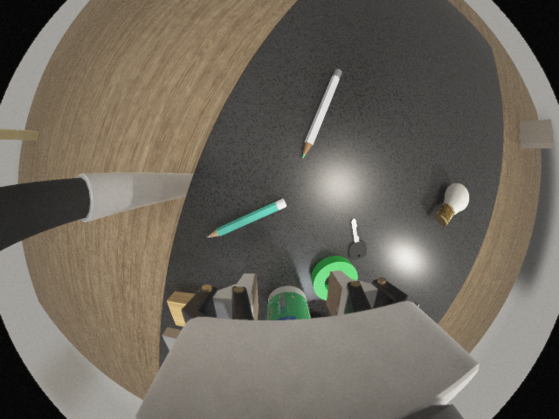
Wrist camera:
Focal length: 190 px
how much sideways and how much vertical for the gripper to target the pencil at pixel <249, 218>
In cm, please. No need to be exact. Tell me briefly.
That's 4 cm to the left and 2 cm up.
I'm trying to aim at the pencil at pixel <321, 111> — tell me the sideways and up/down shift. In cm, please. No need to be exact. Tell me briefly.
I'd say 5 cm to the right and 15 cm up.
Please say whether the bulb lies to the right of the robot's hand.
Yes
The pencil at pixel <249, 218> — depth in cm? No need to be exact. Tell me briefly.
The depth is 22 cm.
Ignoring left-right and up-down, how far ahead of the fingers along the tool axis is the roll of tape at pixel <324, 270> in cm? No need to be exact. Tell me briefly.
11 cm from the fingertips.
Left or right of the gripper: the roll of tape? Tell me briefly.
Hmm, right.
Is the pencil at pixel <321, 111> still farther away than 5 cm along the line the tool tip is pointing?
Yes
